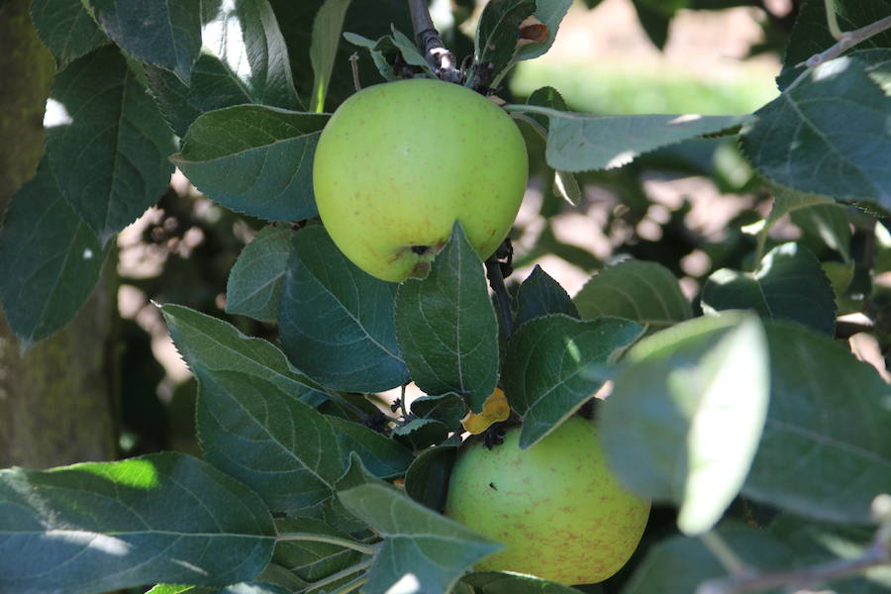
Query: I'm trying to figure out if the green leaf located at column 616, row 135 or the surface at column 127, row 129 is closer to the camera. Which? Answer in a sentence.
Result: That would be the green leaf located at column 616, row 135.
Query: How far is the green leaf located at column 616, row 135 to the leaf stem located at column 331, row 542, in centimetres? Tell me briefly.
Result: Straight line: 17.5 cm.
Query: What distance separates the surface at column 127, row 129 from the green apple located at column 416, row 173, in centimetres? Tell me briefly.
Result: Estimated: 23.8 cm.
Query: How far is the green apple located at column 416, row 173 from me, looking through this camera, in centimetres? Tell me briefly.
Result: Roughly 50.9 cm from the viewpoint.
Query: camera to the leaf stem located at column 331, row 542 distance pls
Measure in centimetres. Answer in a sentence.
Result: It's about 54.9 cm away.
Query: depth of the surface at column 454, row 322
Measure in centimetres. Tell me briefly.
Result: 53.5 cm.
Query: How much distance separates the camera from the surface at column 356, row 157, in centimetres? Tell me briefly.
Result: Roughly 51.8 cm.
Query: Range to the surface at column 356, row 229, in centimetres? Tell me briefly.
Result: Approximately 52.6 cm.
